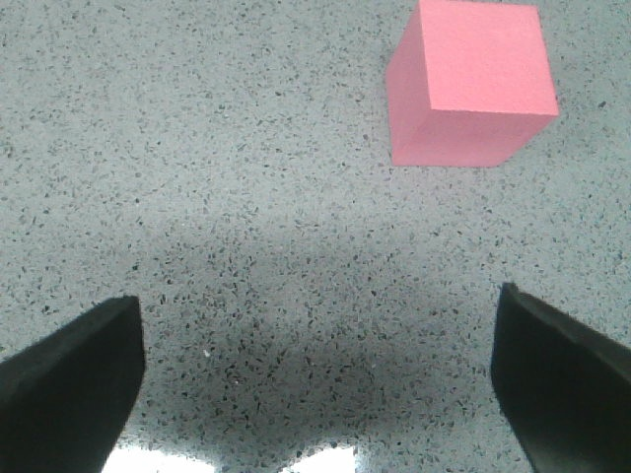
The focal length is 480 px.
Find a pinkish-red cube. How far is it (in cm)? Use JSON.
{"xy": [469, 84], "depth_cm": 21.4}
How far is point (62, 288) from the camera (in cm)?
21.9
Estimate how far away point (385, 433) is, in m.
0.22
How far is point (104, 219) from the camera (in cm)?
23.1
